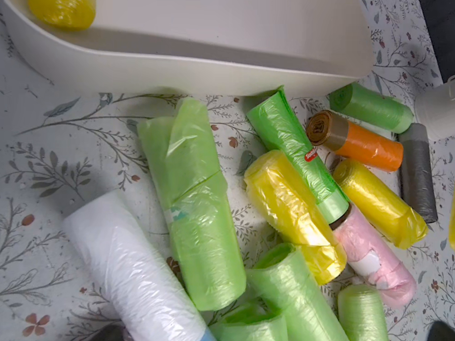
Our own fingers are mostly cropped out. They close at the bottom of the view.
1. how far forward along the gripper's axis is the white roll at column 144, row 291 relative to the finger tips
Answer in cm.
8.3
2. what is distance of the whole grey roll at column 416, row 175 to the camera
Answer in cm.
46.0
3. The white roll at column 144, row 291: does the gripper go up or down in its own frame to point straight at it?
down
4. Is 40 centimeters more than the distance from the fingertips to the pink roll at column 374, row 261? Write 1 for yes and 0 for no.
1
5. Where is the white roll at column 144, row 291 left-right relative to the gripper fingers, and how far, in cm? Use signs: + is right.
-8.5
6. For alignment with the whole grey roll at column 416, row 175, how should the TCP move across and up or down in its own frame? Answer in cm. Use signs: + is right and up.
(21.8, -13.3)
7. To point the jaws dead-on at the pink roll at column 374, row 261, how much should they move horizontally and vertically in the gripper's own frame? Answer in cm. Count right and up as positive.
(11.5, -15.7)
